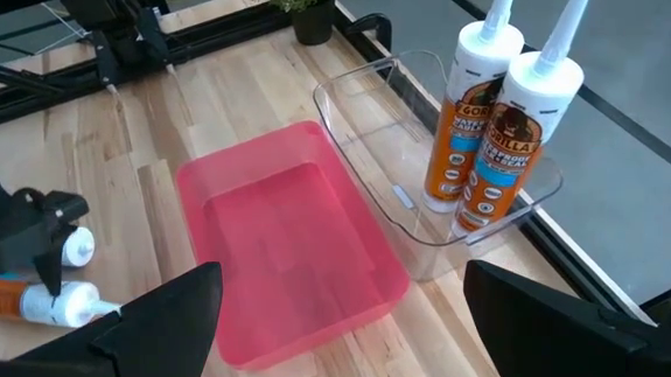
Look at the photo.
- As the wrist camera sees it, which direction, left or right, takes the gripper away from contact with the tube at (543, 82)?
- left
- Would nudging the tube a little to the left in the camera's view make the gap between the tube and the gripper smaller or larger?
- smaller
